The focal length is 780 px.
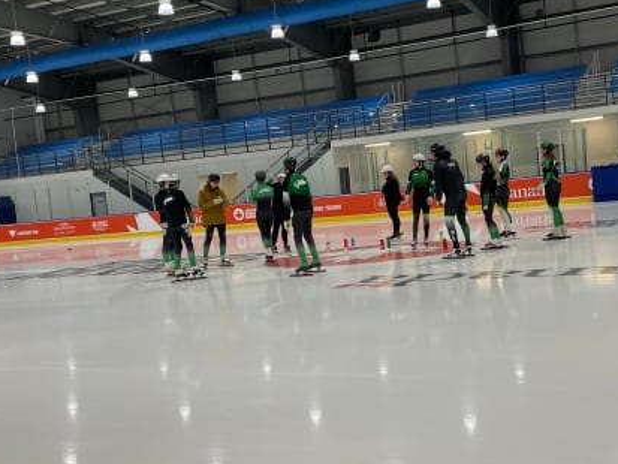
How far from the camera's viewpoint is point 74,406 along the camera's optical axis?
15.2 feet

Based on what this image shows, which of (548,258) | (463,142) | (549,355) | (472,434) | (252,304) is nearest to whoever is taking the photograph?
(472,434)

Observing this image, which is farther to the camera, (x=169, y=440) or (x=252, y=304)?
(x=252, y=304)

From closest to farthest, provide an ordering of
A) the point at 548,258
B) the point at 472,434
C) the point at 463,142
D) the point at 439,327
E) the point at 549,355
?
1. the point at 472,434
2. the point at 549,355
3. the point at 439,327
4. the point at 548,258
5. the point at 463,142

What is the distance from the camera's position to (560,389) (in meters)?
3.90

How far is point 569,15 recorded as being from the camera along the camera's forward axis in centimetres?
3026

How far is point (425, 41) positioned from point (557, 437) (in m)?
32.0

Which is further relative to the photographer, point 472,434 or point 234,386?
point 234,386

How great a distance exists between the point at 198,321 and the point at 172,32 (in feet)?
77.9

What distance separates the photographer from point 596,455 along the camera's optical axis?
294 centimetres

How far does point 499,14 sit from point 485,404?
30585 mm

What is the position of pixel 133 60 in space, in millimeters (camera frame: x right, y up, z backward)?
(-7857, 7704, -35818)

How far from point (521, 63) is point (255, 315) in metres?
28.2

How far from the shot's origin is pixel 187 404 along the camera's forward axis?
4.40 meters

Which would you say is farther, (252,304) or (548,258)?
(548,258)

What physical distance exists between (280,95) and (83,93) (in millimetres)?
11312

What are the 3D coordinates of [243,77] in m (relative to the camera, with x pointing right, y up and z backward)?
(-3.19, 7.56, -38.58)

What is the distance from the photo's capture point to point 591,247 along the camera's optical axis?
10852mm

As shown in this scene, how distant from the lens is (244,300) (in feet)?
28.9

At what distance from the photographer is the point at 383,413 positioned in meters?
3.81

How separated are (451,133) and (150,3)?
12.4m

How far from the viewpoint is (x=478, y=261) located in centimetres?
1050

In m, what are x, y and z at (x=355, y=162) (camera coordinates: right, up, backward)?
(1.85, 2.73, -30.66)
